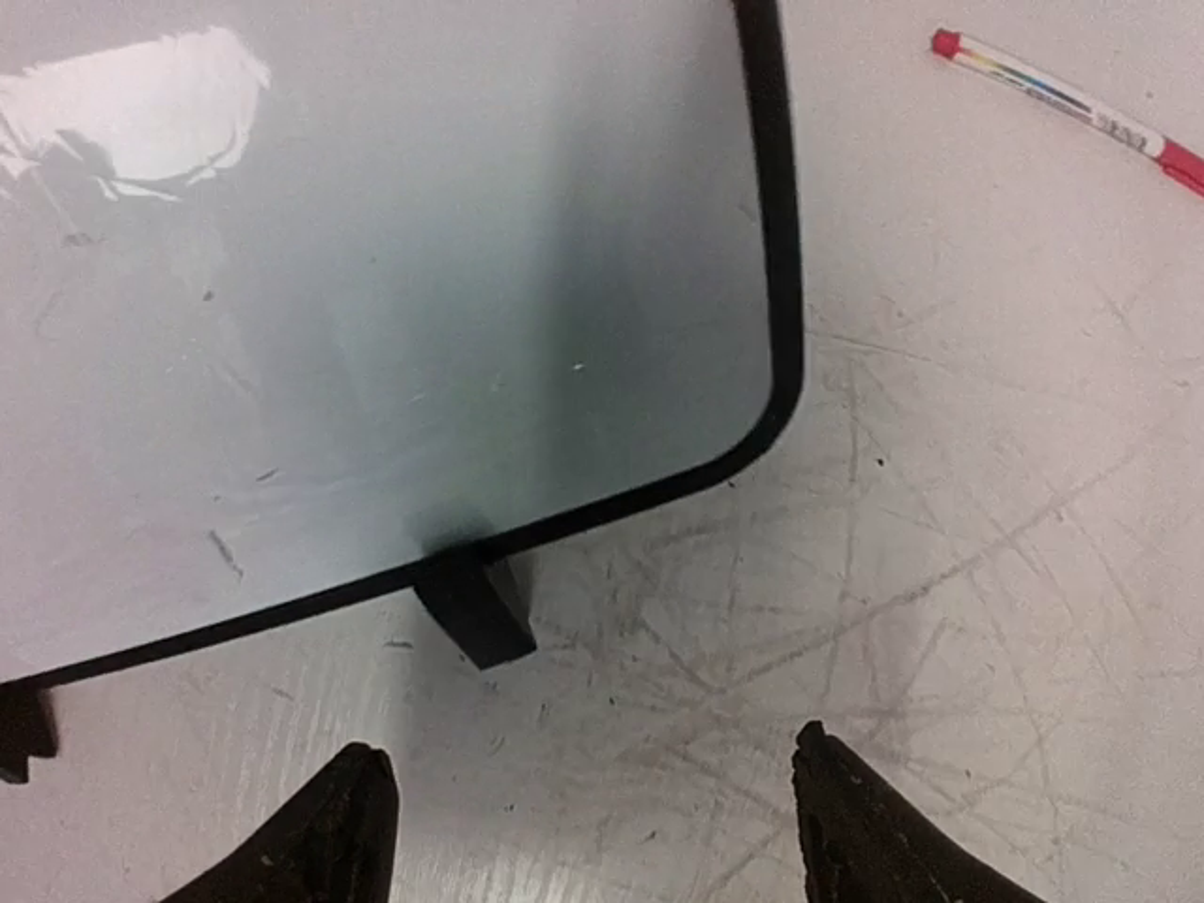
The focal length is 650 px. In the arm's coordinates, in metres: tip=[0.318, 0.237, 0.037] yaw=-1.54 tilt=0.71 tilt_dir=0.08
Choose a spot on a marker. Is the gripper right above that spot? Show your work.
Marker: at (1063, 102)
Where the gripper would land: (607, 730)
Gap right in the picture ≈ 0.173 m
Gap up in the picture ≈ 0.192 m
Picture right, in the arm's axes = (cos(yaw), sin(yaw)) = (cos(-1.54), sin(-1.54)) = (0.031, -1.000)
Picture up, in the arm's axes = (-sin(yaw), cos(yaw)) = (1.000, 0.031)
Move = gap right * picture right + gap up * picture up = 0.173 * (0.031, -1.000) + 0.192 * (1.000, 0.031) = (0.197, -0.167) m
New position = tip + move = (0.318, 0.237) + (0.197, -0.167) = (0.515, 0.070) m
Length of the move = sqrt(0.197^2 + (-0.167)^2) = 0.258 m
Lined up (within 0.02 m)? 0.258 >= 0.02, so no
